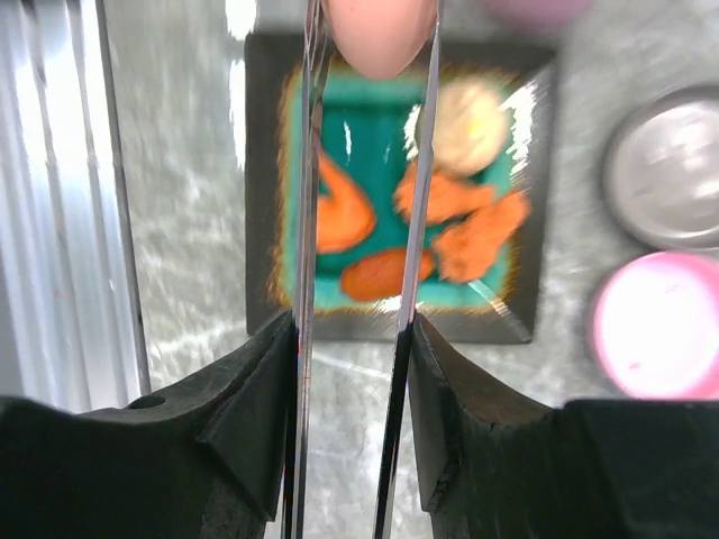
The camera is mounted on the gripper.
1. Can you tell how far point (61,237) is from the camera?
Approx. 321 mm
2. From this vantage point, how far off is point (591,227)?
Approx. 328 mm
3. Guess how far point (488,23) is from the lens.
Approx. 303 mm
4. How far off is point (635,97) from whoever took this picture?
Approx. 314 mm
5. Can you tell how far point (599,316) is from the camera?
Approx. 325 mm
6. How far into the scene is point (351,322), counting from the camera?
Approx. 318 mm
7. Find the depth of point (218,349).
Approx. 338 mm
